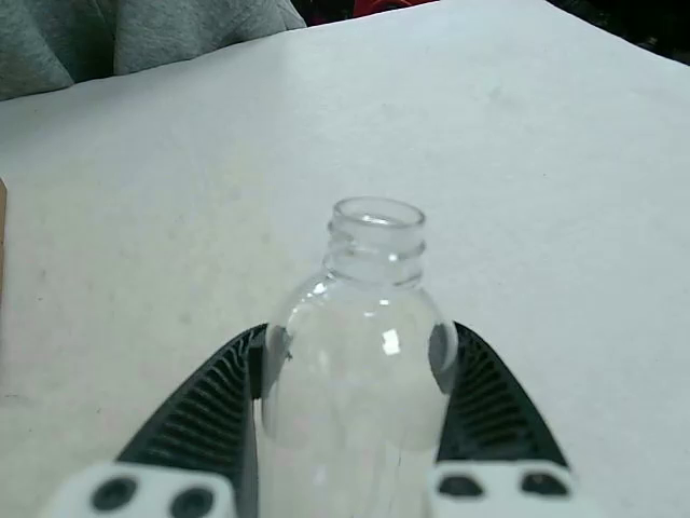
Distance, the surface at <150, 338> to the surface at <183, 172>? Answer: 12.6 centimeters.
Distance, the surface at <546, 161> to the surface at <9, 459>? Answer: 33.5 centimeters.
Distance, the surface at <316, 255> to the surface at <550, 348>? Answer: 13.0 centimeters.
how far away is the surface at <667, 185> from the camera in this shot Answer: 31.0 centimeters.
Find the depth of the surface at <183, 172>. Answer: 32.1 centimeters.
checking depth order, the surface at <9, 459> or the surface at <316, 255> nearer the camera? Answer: The surface at <9, 459>.
